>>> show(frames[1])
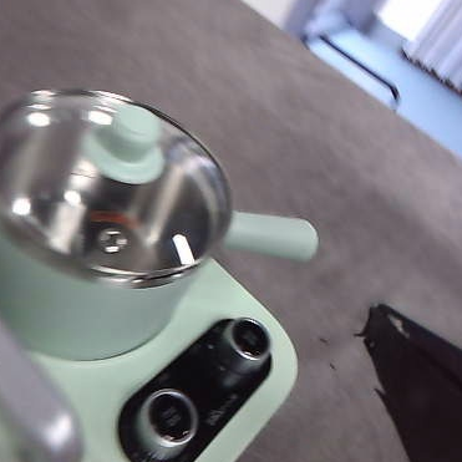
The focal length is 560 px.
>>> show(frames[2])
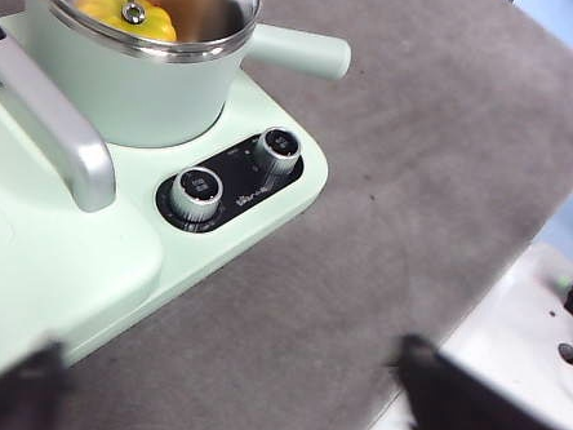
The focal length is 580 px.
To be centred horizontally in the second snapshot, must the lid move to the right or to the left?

right

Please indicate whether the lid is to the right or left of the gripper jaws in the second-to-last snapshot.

left

